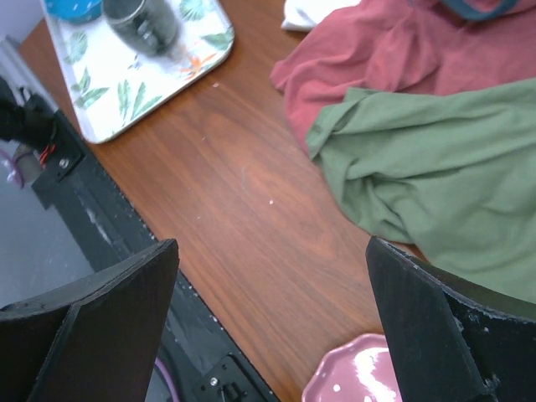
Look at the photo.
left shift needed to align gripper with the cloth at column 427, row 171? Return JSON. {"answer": false}
